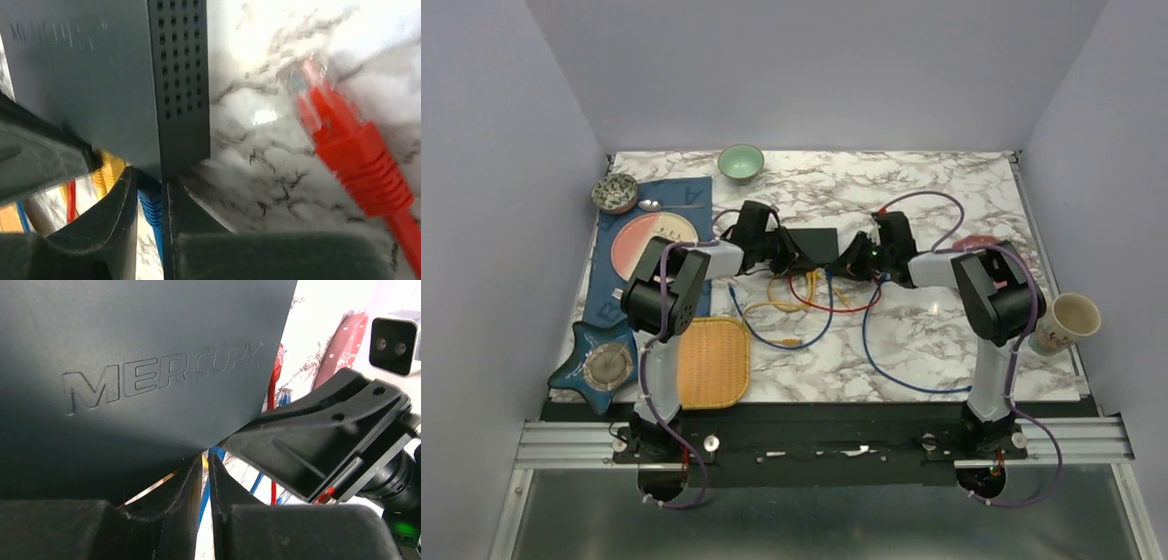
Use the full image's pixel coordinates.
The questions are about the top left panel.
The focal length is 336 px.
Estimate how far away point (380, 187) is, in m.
0.08
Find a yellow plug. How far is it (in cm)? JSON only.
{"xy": [107, 168], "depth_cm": 16.7}
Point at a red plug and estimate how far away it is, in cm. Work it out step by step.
Position in the image: (333, 128)
Opposite edges: (362, 209), (404, 179)
Apparent span = √((404 - 362)² + (209 - 179)²) = 52 px
Real span ≈ 1.2 cm
Distance from the camera = focal length · real span / apparent span = 336 · 1.2 / 52 = 7.8 cm
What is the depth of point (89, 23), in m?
0.12
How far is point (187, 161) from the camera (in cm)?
12.4
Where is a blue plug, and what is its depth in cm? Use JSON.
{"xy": [151, 209], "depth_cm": 14.5}
